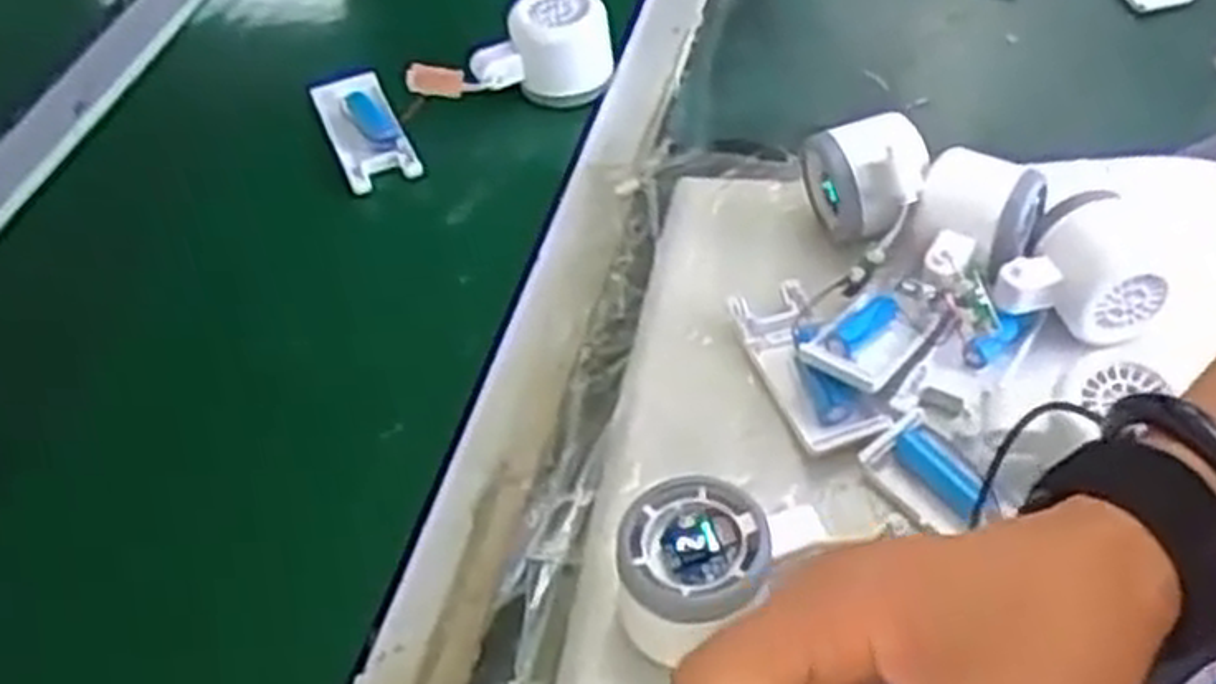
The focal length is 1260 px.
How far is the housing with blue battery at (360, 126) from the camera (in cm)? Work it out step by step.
Opposite edges: (318, 84), (367, 194)
Actual span ≈ 7.1 cm
Span in the image = sqrt((367 - 318)^2 + (194 - 84)^2) = 120 px
Depth = focal length * actual span / span in the image = 1260 * 7.1 / 120 = 74.5 cm
